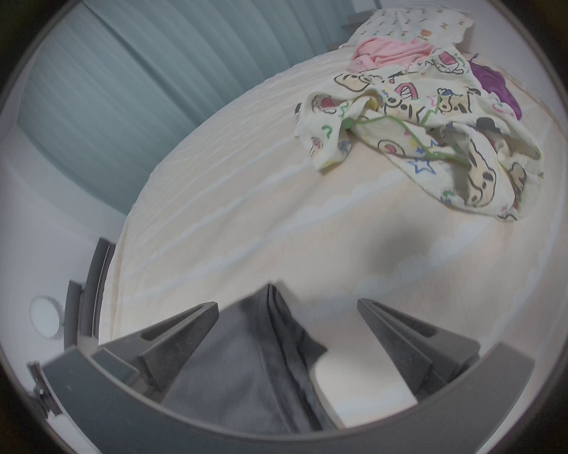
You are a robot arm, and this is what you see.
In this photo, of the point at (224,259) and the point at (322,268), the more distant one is the point at (224,259).
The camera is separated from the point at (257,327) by eleven centimetres.
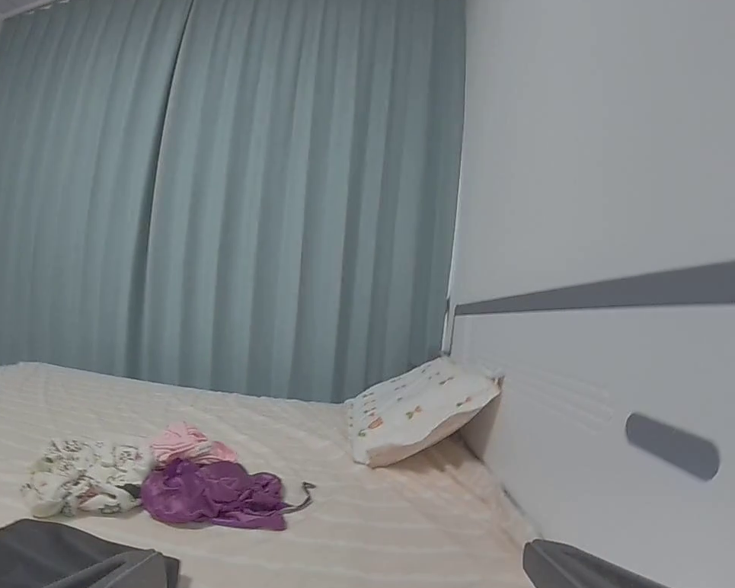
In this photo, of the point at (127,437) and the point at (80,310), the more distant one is the point at (80,310).
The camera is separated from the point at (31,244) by one hundred ninety-one centimetres.
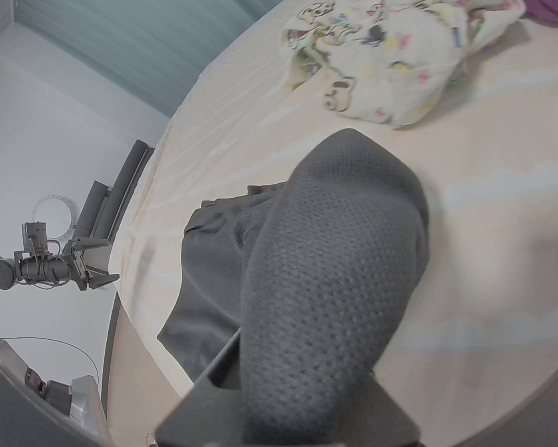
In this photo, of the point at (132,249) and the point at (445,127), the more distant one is the point at (132,249).
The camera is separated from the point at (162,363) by twenty-five centimetres.
